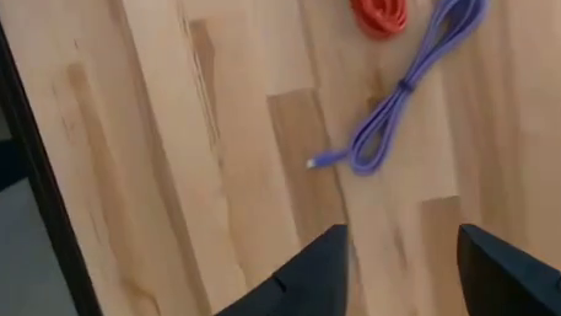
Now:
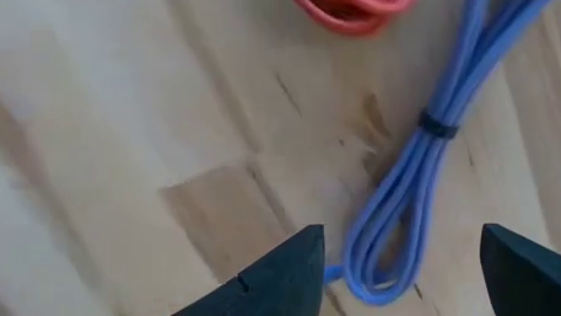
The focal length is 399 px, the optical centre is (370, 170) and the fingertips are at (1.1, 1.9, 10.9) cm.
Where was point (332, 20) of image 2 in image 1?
[370, 29]
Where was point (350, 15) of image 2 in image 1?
[378, 29]
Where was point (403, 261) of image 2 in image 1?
[376, 153]
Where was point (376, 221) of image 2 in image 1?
[367, 129]
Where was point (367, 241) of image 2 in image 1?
[360, 140]
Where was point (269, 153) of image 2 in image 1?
[324, 88]
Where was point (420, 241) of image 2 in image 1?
[386, 143]
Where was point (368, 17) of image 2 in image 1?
[385, 31]
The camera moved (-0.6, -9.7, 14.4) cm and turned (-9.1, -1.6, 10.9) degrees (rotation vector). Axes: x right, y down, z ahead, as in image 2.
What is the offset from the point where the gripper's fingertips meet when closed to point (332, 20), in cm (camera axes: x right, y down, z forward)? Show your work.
Match in image 1: (370, 29)
Lens distortion: small
With the camera's turn undone = (370, 29) rotated by (9.1, 1.6, -10.9) degrees = (347, -45)
Disparity in y = -45 - 20 = -65 px
Pixels from centre = -45 - 170 = -215 px
Depth = (focal length * move down - pixels from centre * move ahead) / disparity = (399 * (-9.7) - (-215) * 14.4) / (-65) = (-3870.3 - (-3096)) / (-65) = -774.3 / (-65) = 11.9 cm
Right of the camera = (x - centre x) * depth / focal length = (332 - 370) * 11.9 / 399 = -1.1 cm
Down from the camera = (y - centre y) * depth / focal length = (20 - 170) * 11.9 / 399 = -4.5 cm
From the fingertips = (right, down, depth) - fingertips = (-1.1, -4.5, 11.9) - (1.1, 1.9, 10.9) = (-2.2, -6.4, 1.0) cm
Between the fingers? no
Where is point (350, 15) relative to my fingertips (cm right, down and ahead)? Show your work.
Match in image 1: (378, 29)
Lens distortion: small
With the camera's turn undone = (378, 29) rotated by (9.1, 1.6, -10.9) degrees = (355, -47)
Disparity in y = -47 - 15 = -62 px
Pixels from centre = -47 - 170 = -217 px
Depth = (focal length * move down - pixels from centre * move ahead) / disparity = (399 * (-9.7) - (-217) * 14.4) / (-62) = (-3870.3 - (-3124.8)) / (-62) = -745.5 / (-62) = 12.0 cm
Right of the camera = (x - centre x) * depth / focal length = (350 - 370) * 12.0 / 399 = -0.6 cm
Down from the camera = (y - centre y) * depth / focal length = (15 - 170) * 12.0 / 399 = -4.7 cm
From the fingertips = (right, down, depth) - fingertips = (-0.6, -4.7, 12.0) - (1.1, 1.9, 10.9) = (-1.7, -6.6, 1.1) cm
Between the fingers? no
